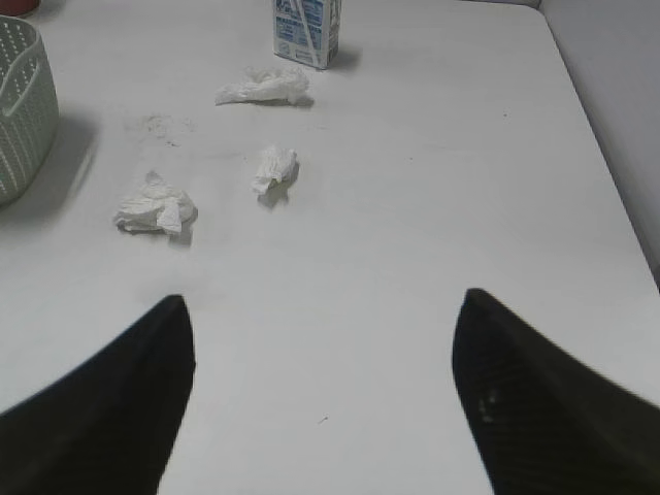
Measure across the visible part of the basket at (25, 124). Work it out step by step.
Actual size ≈ 13.5 cm
Edge pixels: (29, 24), (29, 184)
Size in pixels = 184 - 24 = 160 px
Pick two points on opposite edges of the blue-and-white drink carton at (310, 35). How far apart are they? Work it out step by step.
Actual size ≈ 7.0 cm
Edge pixels: (273, 35), (338, 35)
Size in pixels = 338 - 273 = 65 px
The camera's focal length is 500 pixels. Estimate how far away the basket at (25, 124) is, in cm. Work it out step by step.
Depth = focal length * actual size / size in pixels = 500 * 13.5 / 160 = 42.2 cm
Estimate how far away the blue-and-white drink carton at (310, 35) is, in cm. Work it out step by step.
Depth = focal length * actual size / size in pixels = 500 * 7.0 / 65 = 53.8 cm
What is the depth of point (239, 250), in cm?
40.5
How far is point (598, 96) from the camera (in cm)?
52.6
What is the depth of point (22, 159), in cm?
40.8
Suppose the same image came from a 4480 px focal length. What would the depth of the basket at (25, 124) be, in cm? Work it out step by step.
Depth = focal length * actual size / size in pixels = 4480 * 13.5 / 160 = 378.0 cm
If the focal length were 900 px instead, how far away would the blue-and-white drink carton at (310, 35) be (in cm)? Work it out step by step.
Depth = focal length * actual size / size in pixels = 900 * 7.0 / 65 = 96.9 cm
